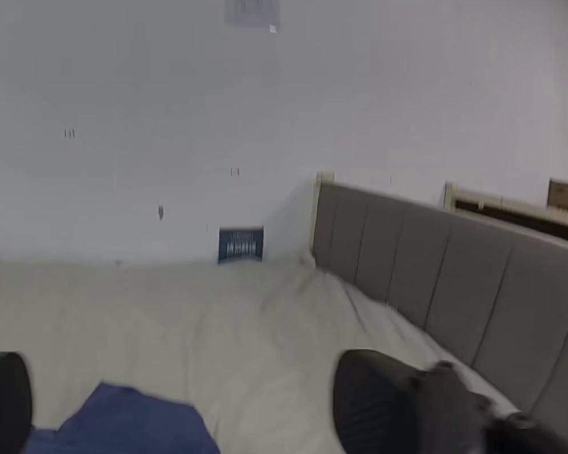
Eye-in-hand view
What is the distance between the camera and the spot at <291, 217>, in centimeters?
That's 131.7 centimeters.
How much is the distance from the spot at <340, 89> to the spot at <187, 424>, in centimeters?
approx 128.5 centimeters
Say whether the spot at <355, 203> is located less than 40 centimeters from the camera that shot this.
no
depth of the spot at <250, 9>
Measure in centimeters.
It's 106.8 centimeters away.
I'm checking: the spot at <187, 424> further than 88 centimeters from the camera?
no
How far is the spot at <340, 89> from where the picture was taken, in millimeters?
That's 1285 millimeters.
